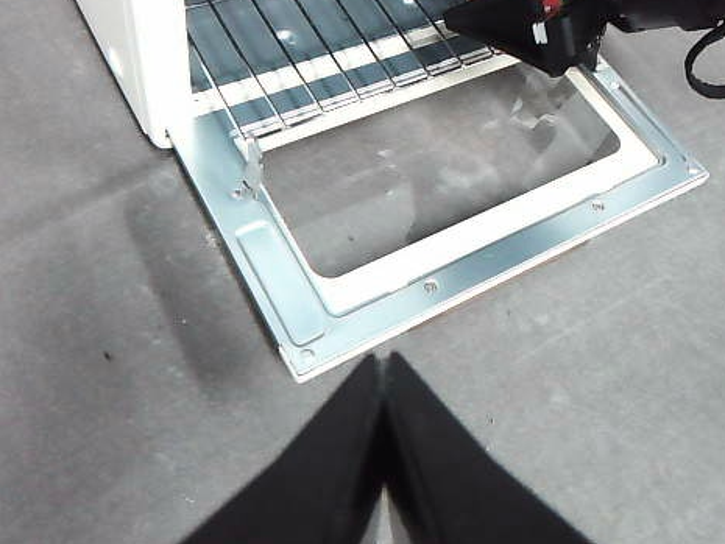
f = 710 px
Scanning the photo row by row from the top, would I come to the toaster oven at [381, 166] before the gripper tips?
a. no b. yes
b
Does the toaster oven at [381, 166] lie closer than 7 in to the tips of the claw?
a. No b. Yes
a
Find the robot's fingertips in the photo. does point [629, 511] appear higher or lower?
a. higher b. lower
b
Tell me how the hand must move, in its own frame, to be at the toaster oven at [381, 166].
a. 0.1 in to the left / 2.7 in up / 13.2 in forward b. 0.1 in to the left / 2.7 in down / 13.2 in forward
b
